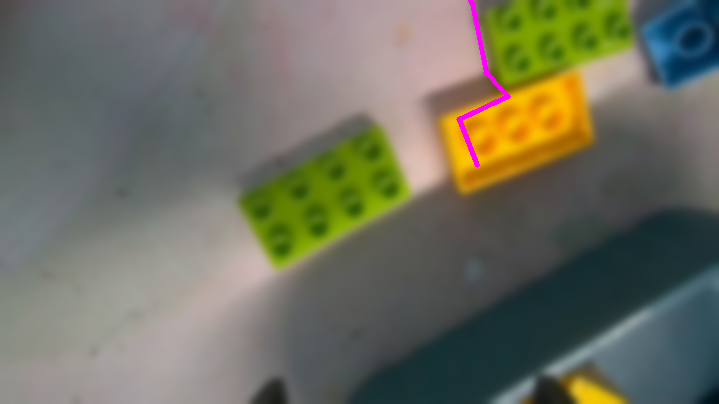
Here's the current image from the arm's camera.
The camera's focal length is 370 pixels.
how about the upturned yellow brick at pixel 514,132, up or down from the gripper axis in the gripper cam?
Going by the hand-eye camera, the hand must shift toward the upturned yellow brick at pixel 514,132 up.
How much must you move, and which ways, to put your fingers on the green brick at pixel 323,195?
To land the fingertips on the green brick at pixel 323,195, translate the gripper 3.4 cm to the left, 1.3 cm up and 7.3 cm forward.
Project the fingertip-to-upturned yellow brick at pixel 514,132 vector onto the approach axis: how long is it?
Along where the gripper points, the separation between its tips and the upturned yellow brick at pixel 514,132 is 9.5 cm.
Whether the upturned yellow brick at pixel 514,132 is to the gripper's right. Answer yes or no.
yes
